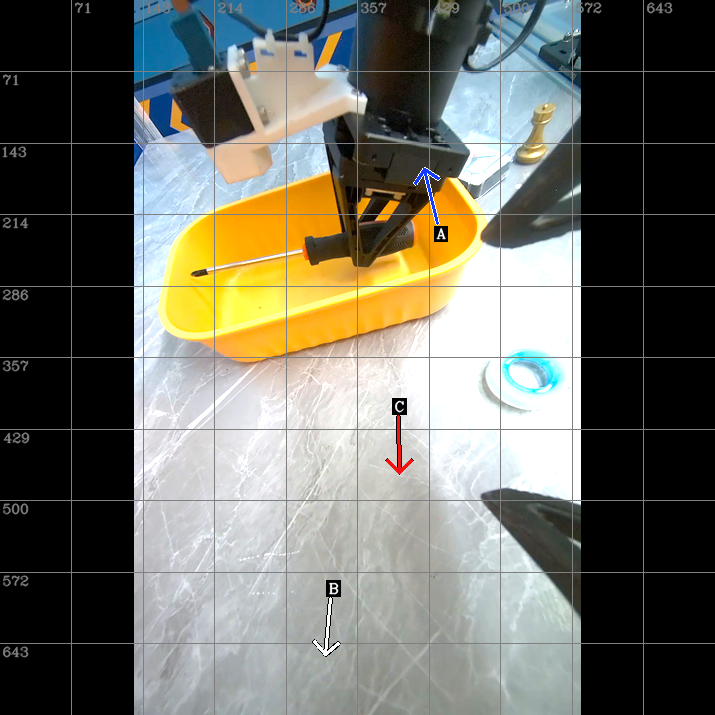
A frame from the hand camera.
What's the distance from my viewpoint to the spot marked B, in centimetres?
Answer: 14.2 centimetres
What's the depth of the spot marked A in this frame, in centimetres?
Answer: 15.1 centimetres
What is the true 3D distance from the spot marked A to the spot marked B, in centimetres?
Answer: 28.8 centimetres
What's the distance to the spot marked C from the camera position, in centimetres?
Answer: 17.6 centimetres
